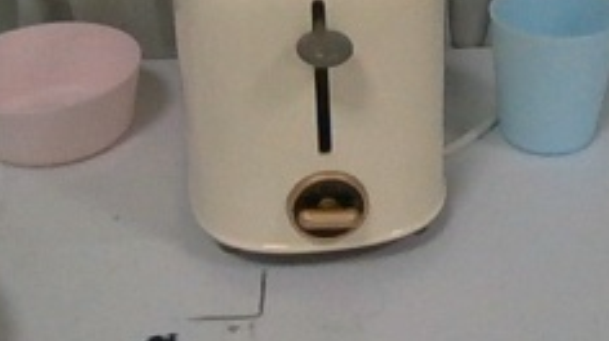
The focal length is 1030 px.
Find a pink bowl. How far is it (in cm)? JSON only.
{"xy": [73, 109], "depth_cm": 59.0}
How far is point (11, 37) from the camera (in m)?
0.67
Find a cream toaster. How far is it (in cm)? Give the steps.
Pixel: (308, 27)
Opposite edges: (179, 54), (441, 39)
Size in the image = sqrt((441 - 179)**2 + (54 - 39)**2) = 262 px
Real size ~ 12.4 cm
Distance from the camera = focal length * real size / size in the image = 1030 * 12.4 / 262 = 48.7 cm
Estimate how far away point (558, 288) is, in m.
0.51
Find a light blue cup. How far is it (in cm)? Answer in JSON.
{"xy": [548, 89], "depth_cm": 58.6}
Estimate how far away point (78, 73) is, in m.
0.68
